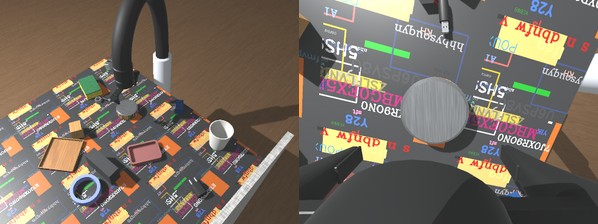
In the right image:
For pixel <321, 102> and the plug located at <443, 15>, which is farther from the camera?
Pixel <321, 102>
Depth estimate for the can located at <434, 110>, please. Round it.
Around 18 centimetres
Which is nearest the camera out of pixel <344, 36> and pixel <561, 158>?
Pixel <344, 36>
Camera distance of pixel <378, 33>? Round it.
Around 19 centimetres
